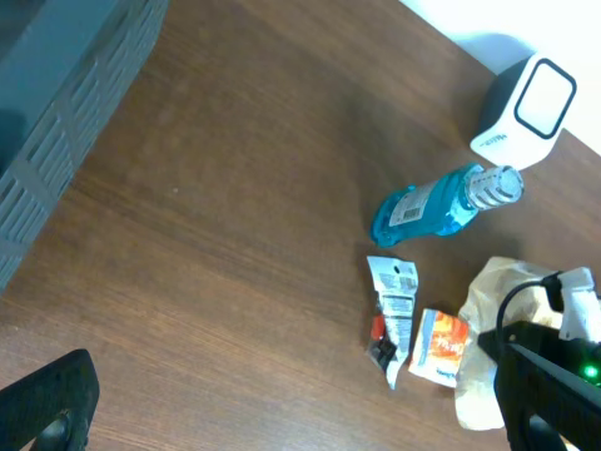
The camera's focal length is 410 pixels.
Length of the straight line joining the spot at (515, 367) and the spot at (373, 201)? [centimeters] Best guess: 39.8 centimeters.
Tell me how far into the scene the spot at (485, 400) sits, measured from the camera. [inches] It's roughly 17.1 inches from the lens.
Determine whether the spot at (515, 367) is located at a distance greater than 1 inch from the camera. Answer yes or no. yes
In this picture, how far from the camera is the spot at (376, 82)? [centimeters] The spot at (376, 82) sits about 50.7 centimeters away.
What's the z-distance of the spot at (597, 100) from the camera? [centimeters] Somewhere near 57.2 centimeters.
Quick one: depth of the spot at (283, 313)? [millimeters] The camera is 419 millimeters from the spot at (283, 313).
